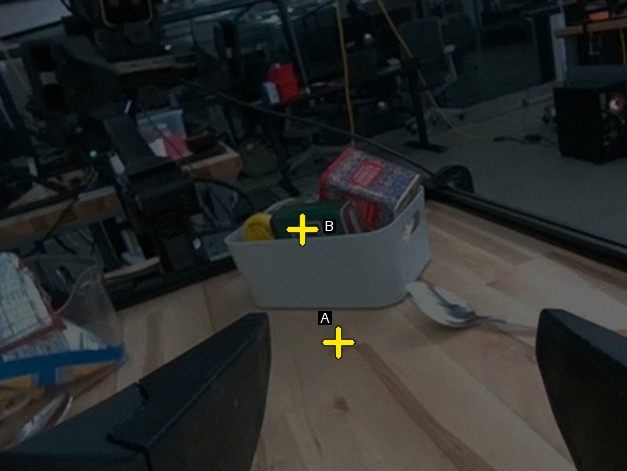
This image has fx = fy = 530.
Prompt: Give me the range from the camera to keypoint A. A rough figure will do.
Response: 0.5 m.

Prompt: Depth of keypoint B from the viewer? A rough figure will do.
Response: 0.5 m.

